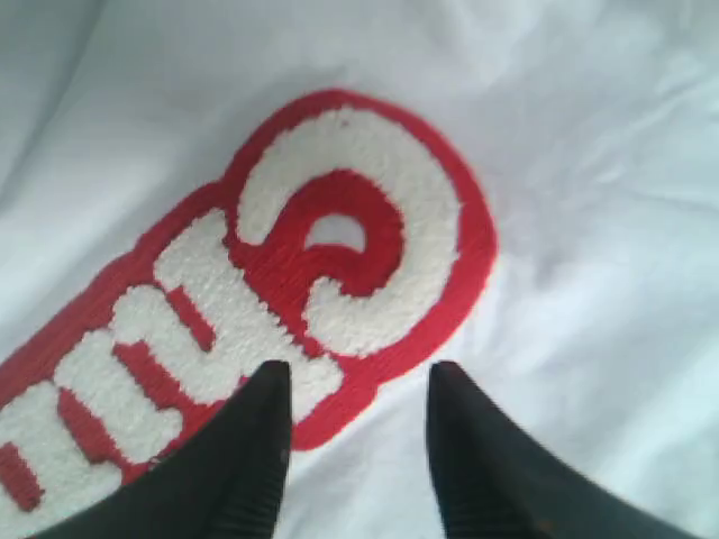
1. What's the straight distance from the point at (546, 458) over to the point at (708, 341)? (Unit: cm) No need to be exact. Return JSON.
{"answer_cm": 12}
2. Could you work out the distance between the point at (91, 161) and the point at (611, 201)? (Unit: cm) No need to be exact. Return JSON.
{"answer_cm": 16}
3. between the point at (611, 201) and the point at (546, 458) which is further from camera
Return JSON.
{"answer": "point at (611, 201)"}
